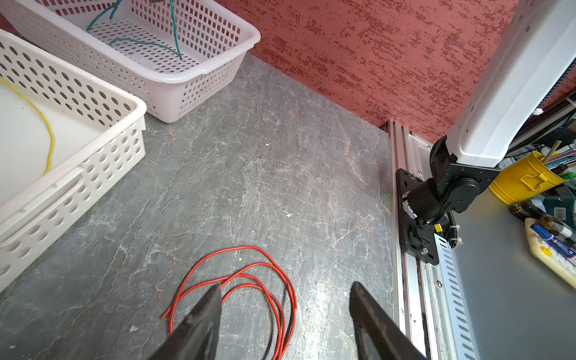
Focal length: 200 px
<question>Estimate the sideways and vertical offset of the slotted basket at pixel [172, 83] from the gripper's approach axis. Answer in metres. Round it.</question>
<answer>Aligning the claw with the slotted basket at pixel [172, 83] in the gripper frame takes 0.13 metres to the left and 0.07 metres up.</answer>
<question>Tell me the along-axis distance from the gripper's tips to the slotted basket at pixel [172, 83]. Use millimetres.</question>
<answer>To be level with the slotted basket at pixel [172, 83], the gripper must still advance 197 millimetres.</answer>
